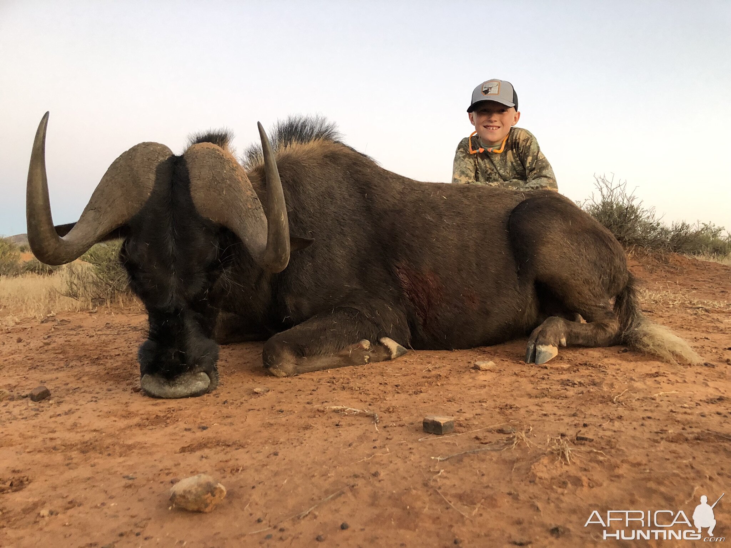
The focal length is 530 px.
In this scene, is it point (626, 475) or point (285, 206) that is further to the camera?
point (285, 206)

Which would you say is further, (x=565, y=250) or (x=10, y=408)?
(x=565, y=250)

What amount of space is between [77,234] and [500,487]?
3.02m

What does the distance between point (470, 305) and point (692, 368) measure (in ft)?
5.78

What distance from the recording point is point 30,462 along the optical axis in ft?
7.95

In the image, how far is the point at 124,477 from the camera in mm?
2225

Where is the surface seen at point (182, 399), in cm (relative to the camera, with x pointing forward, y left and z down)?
(335, 116, 80)

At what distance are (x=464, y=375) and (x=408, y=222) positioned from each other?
1636 mm

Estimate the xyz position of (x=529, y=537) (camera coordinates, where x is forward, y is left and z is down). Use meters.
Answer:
(1.66, -0.52, 0.83)

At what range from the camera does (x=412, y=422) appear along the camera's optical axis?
2.76m

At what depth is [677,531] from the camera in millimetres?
1658

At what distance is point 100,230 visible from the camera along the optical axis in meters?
3.54

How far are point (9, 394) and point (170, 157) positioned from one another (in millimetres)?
1945

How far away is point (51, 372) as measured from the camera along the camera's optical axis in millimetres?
4219

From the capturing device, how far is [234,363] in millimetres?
4367

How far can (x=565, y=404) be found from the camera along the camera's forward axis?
2.99 metres

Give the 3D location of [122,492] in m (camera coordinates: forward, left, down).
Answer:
(2.09, 0.96, 0.87)

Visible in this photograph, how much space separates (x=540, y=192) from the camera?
5.39m

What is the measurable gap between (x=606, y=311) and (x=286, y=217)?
331cm

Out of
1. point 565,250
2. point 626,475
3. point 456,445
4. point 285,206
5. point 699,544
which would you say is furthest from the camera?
point 565,250

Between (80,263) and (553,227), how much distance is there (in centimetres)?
1321

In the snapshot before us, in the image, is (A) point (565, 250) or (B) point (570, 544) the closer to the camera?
(B) point (570, 544)

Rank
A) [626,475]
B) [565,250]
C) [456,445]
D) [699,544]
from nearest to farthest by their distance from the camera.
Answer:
[699,544] → [626,475] → [456,445] → [565,250]
